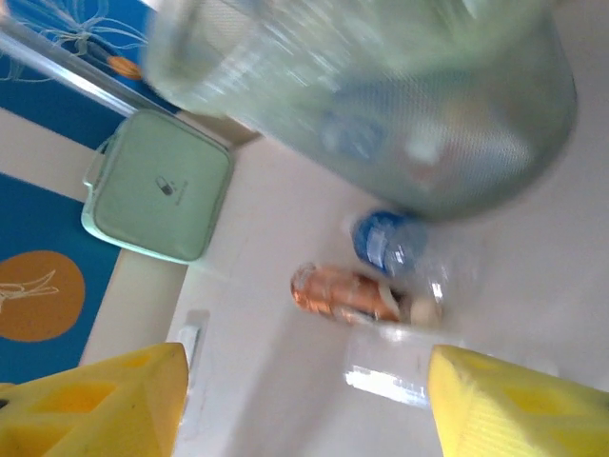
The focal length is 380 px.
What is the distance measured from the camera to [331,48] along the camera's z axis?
0.601 ft

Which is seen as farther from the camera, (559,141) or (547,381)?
(559,141)

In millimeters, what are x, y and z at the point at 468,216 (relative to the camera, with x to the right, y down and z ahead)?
(162, -12, 365)

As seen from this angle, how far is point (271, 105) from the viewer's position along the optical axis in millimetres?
231

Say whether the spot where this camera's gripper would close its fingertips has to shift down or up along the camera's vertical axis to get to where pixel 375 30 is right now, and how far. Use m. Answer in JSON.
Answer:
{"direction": "up", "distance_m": 0.128}

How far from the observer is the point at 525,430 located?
57mm

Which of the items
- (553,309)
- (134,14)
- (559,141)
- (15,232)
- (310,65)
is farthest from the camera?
(15,232)

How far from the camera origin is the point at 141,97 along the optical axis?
0.785 metres

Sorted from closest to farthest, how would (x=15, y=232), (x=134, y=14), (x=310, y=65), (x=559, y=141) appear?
(x=310, y=65), (x=559, y=141), (x=134, y=14), (x=15, y=232)

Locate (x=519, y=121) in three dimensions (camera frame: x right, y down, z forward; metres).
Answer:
(0.164, -0.081, 0.281)

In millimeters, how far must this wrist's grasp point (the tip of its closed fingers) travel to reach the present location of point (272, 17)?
154

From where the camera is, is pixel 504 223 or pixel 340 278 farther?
pixel 340 278

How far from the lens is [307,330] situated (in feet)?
1.571

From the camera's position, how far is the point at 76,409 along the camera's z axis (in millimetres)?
72

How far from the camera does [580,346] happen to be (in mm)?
272

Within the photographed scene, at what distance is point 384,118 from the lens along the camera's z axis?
0.244 meters

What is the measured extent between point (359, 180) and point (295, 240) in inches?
9.52

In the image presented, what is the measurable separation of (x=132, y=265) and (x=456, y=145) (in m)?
0.706

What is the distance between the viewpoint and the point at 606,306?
0.886ft

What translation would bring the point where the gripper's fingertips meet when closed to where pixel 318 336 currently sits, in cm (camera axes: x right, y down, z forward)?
(1.8, 10.0, 36.8)

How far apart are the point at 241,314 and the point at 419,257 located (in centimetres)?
34.8

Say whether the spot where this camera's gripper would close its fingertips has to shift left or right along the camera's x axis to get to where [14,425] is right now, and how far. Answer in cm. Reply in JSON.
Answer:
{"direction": "left", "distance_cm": 4.7}

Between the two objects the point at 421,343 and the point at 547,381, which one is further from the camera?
the point at 421,343

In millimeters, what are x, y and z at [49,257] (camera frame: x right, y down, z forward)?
(-468, 53, 683)

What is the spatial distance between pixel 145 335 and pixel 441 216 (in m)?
0.675

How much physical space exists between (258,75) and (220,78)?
0.076 ft

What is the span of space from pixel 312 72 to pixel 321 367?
347 mm
